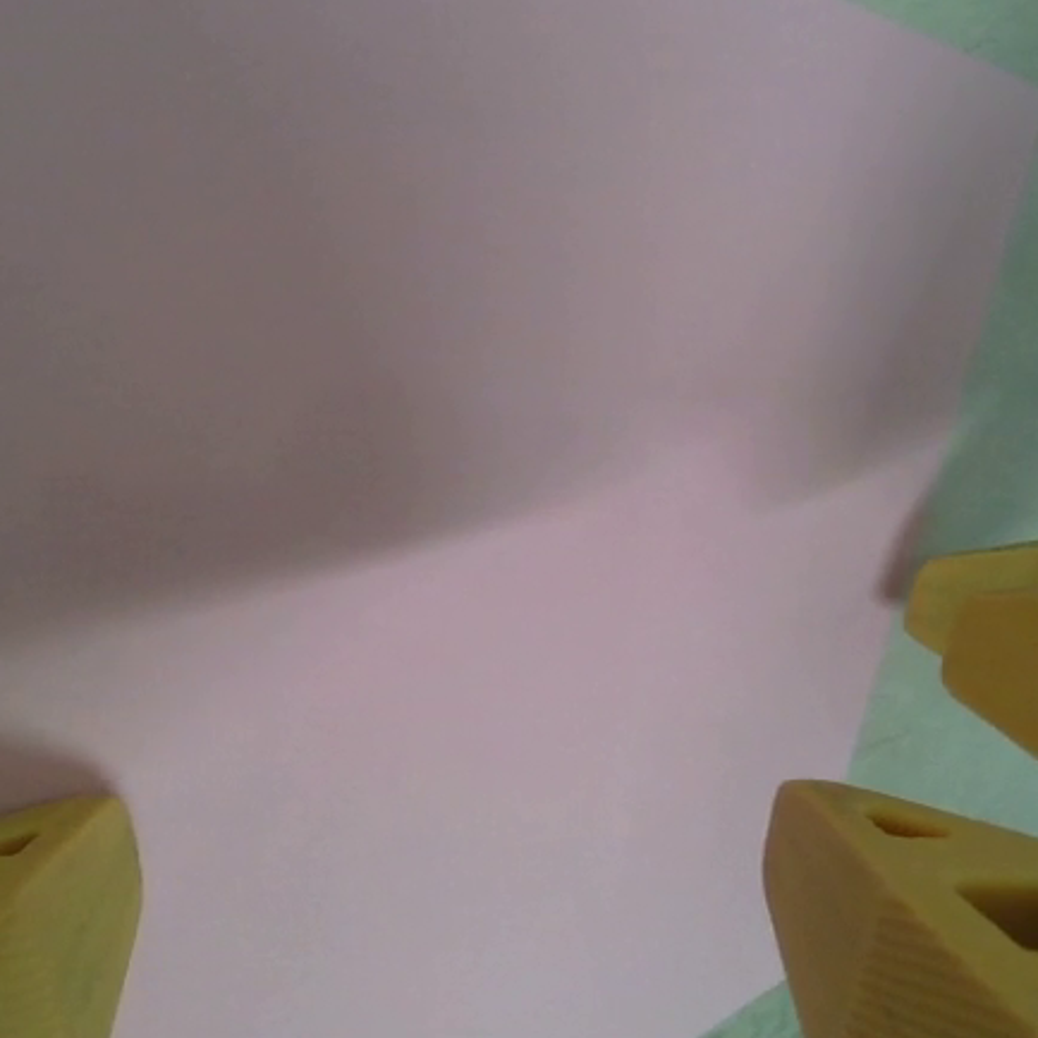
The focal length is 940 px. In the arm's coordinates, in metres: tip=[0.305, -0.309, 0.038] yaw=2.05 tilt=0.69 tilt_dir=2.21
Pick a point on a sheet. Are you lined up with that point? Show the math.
Sheet: pixel (398, 398)
Going straight down, the gripper lands at: (336, 736)
Gap right in the image ≈ 0.008 m
Gap up in the image ≈ 0.039 m
Image right, in the arm's axes = (cos(yaw), sin(yaw)) = (cos(2.05), sin(2.05)) = (-0.461, 0.887)
Image up, in the arm's axes = (-sin(yaw), cos(yaw)) = (-0.887, -0.461)
Move = gap right · image right + gap up · image up = 0.008 · (-0.461, 0.887) + 0.039 · (-0.887, -0.461) = (-0.038, -0.011) m
Target = tip + move = (0.305, -0.309) + (-0.038, -0.011) = (0.267, -0.320) m
Distance to move = √((-0.038)² + (-0.011)²) = 0.040 m
Lined up (within 0.02 m)? 0.040 ≥ 0.02, so no
